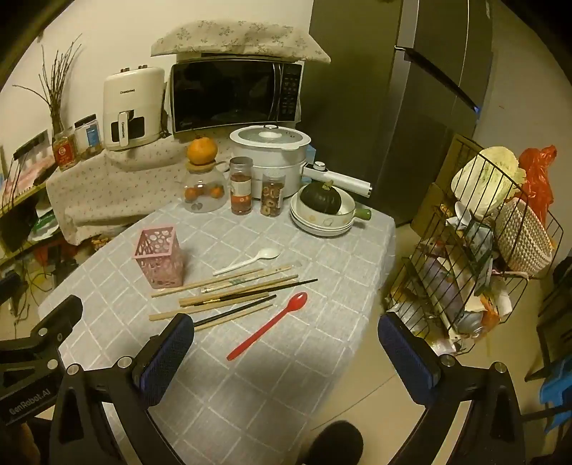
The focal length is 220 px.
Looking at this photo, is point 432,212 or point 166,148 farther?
point 432,212

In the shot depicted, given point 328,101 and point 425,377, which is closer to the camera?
point 425,377

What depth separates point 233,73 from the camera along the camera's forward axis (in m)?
0.514

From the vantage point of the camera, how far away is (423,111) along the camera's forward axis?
1.840 feet

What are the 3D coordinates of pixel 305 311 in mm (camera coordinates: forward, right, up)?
(399, 34, -111)

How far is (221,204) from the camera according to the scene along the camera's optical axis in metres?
0.593

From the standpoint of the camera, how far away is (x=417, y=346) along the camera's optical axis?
75mm

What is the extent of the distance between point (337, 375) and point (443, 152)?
1.077 metres

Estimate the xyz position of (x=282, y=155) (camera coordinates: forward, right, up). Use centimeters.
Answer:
(52.9, -1.1, 24.6)

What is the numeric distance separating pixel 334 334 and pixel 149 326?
337 mm

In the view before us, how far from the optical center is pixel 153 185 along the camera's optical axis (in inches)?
26.73

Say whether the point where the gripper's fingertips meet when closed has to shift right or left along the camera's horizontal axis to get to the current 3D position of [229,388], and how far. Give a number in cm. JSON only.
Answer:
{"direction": "left", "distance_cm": 8.9}

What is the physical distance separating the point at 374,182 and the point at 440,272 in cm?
42.5

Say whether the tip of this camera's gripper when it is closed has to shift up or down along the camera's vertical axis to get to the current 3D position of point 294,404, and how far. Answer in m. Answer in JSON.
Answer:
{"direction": "down", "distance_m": 0.192}

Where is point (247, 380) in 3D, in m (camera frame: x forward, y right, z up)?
(0.294, -0.061, -0.199)

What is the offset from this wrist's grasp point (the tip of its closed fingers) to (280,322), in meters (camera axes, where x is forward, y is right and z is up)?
(0.247, -0.013, -0.089)

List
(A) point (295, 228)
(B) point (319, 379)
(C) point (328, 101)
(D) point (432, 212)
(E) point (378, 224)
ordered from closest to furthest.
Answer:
(B) point (319, 379) → (A) point (295, 228) → (E) point (378, 224) → (C) point (328, 101) → (D) point (432, 212)

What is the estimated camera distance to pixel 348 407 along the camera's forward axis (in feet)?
1.581

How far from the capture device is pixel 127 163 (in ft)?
1.883

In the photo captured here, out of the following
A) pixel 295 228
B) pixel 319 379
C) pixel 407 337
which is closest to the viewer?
pixel 407 337

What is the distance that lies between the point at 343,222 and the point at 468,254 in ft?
1.006

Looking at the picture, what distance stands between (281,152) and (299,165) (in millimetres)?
81

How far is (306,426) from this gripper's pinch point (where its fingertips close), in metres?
0.252

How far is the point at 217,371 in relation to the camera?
29.7 cm

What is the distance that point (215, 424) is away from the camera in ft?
0.767

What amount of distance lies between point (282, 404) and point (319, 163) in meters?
0.580

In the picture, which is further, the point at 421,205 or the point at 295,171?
the point at 421,205
